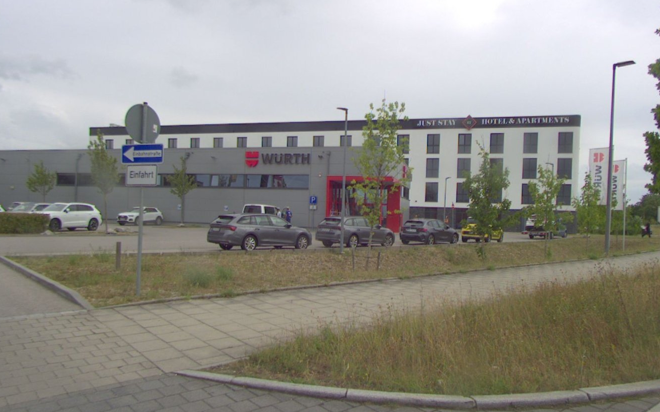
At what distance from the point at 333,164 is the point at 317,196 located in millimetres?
2825

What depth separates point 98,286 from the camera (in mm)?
8019

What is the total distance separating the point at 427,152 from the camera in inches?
2668

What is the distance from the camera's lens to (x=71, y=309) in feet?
20.9

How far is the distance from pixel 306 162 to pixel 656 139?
31.6 meters

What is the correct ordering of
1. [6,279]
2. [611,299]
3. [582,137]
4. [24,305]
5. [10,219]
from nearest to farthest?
1. [24,305]
2. [611,299]
3. [6,279]
4. [10,219]
5. [582,137]

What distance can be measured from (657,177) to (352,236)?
1319cm

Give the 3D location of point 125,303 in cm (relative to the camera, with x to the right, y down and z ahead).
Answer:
(-287, 132, 685)

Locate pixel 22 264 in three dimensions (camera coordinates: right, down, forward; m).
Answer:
(-7.35, 1.34, 11.60)

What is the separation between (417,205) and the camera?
2673 inches

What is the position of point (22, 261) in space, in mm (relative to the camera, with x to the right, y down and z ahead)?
(-7890, 1377, 12460)

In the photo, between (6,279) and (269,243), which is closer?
(6,279)

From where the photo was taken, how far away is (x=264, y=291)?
824cm

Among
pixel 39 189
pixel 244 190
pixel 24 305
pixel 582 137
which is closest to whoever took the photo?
pixel 24 305

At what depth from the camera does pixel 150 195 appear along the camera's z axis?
148 ft

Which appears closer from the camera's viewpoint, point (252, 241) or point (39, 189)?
point (252, 241)

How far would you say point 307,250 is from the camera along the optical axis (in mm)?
20351

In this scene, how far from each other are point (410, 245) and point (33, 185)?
117 feet

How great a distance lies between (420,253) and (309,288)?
1558cm

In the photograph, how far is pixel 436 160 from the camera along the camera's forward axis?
6777 cm

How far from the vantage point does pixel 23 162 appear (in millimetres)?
49392

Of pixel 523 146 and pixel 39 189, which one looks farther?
pixel 523 146

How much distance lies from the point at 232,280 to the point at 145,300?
260cm
